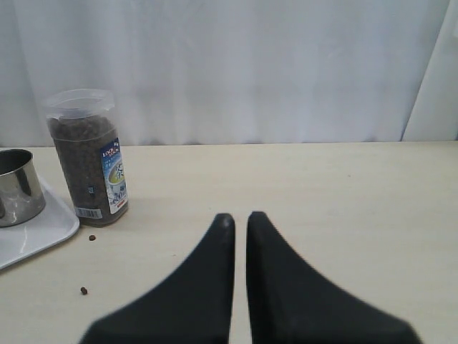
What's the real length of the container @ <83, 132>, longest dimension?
Around 7.1 inches.
